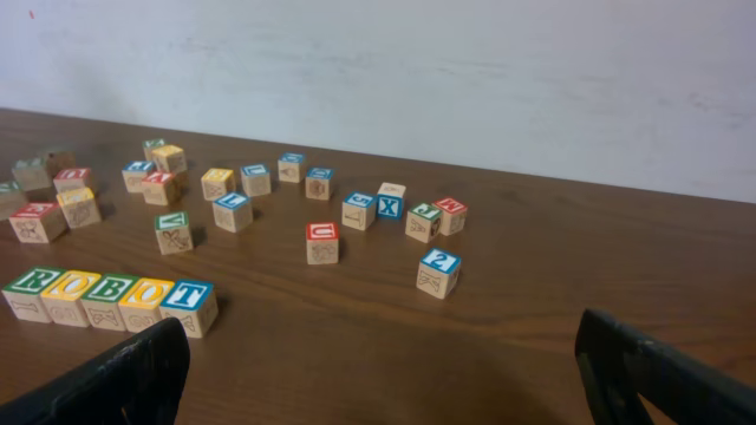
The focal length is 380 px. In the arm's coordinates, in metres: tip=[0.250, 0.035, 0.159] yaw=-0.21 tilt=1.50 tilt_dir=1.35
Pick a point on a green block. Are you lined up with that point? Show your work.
Green block: at (40, 276)
Spot straight below the gripper: below the picture
Error right in the picture ≈ -0.260 m
Error up in the picture ≈ 0.173 m
Picture right, in the arm's axes = (cos(yaw), sin(yaw)) = (cos(-0.21), sin(-0.21)) = (0.978, -0.208)
Picture up, in the arm's axes = (-sin(yaw), cos(yaw)) = (0.208, 0.978)
Move = error right × picture right + error up × picture up = -0.260 × (0.978, -0.208) + 0.173 × (0.208, 0.978) = (-0.218, 0.223) m
Goal = tip + move = (0.250, 0.035) + (-0.218, 0.223) = (0.032, 0.258) m
Length of the move = √((-0.218)² + 0.223²) = 0.312 m
Lined up (within 0.02 m)? 0.312 ≥ 0.02, so no
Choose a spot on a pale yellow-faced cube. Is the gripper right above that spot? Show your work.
Pale yellow-faced cube: at (64, 293)
Spot straight below the gripper: below the picture
Error right in the picture ≈ -0.229 m
Error up in the picture ≈ 0.156 m
Picture right, in the arm's axes = (cos(yaw), sin(yaw)) = (cos(-0.21), sin(-0.21)) = (0.978, -0.208)
Picture up, in the arm's axes = (-sin(yaw), cos(yaw)) = (0.208, 0.978)
Move = error right × picture right + error up × picture up = -0.229 × (0.978, -0.208) + 0.156 × (0.208, 0.978) = (-0.192, 0.200) m
Goal = tip + move = (0.250, 0.035) + (-0.192, 0.200) = (0.058, 0.235) m
Length of the move = √((-0.192)² + 0.200²) = 0.277 m
Lined up (within 0.02 m)? 0.277 ≥ 0.02, so no
